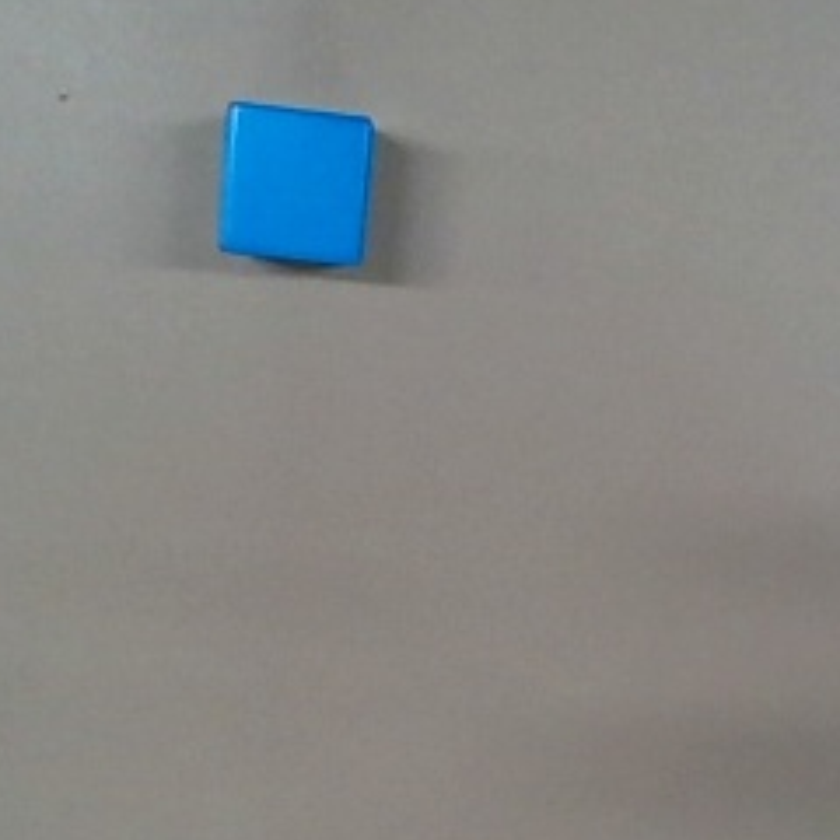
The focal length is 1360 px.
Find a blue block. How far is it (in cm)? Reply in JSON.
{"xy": [299, 162], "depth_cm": 45.6}
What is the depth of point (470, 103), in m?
0.501
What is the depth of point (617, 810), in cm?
57.8
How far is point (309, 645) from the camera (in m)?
0.551
